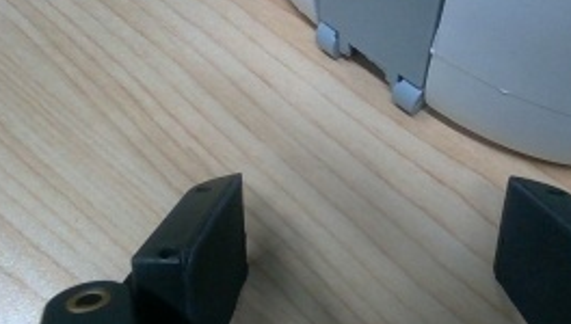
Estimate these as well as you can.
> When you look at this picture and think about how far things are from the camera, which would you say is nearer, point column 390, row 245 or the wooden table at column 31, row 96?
point column 390, row 245
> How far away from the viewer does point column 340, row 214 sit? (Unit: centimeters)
11.4 cm
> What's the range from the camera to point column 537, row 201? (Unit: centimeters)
7.6 cm
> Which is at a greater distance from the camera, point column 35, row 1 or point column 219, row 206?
point column 35, row 1
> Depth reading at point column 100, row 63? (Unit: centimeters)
14.8 cm
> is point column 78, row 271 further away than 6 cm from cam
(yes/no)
yes
